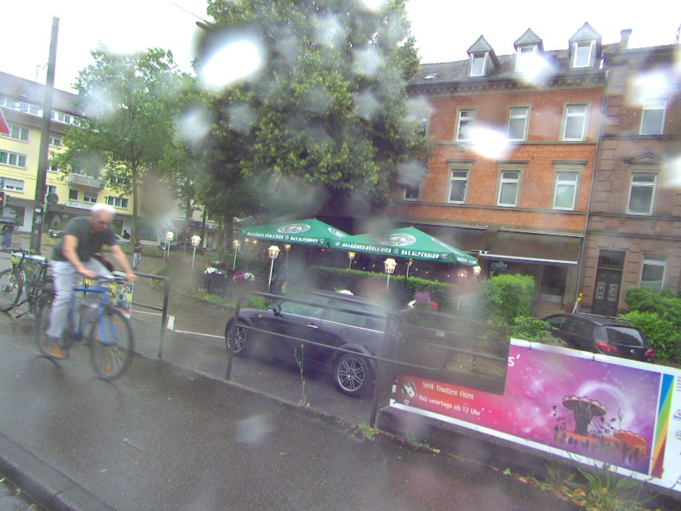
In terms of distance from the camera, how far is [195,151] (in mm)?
20699

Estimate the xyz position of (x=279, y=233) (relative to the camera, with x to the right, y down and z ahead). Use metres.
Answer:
(-2.21, -0.74, 15.94)

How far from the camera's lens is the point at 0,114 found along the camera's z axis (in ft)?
14.1

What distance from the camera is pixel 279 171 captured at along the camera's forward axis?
18.0 meters

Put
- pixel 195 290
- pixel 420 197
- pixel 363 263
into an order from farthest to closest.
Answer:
pixel 363 263
pixel 420 197
pixel 195 290

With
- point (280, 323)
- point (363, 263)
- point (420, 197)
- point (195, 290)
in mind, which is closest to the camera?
point (280, 323)

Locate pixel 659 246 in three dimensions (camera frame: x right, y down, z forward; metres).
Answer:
(14.84, -0.40, 20.52)

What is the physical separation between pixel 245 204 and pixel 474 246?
37.9ft

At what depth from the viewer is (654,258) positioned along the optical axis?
838 inches

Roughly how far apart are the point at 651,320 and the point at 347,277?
11.7 meters

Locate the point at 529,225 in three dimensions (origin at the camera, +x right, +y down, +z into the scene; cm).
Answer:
(1001, -150, 2351)

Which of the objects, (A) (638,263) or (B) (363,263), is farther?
(B) (363,263)

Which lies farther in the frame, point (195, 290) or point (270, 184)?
point (270, 184)

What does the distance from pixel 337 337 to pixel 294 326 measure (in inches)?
32.9

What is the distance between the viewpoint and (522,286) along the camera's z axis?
16862 mm

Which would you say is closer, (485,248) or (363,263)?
(485,248)

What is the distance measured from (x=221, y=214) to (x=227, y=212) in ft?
2.78

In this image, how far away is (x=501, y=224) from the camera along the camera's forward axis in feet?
79.1

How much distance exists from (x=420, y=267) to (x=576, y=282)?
8.21 meters

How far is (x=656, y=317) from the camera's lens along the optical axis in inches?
586

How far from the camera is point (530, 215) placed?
23478 millimetres

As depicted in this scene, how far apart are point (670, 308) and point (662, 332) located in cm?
155

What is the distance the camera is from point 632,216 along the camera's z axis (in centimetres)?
2103
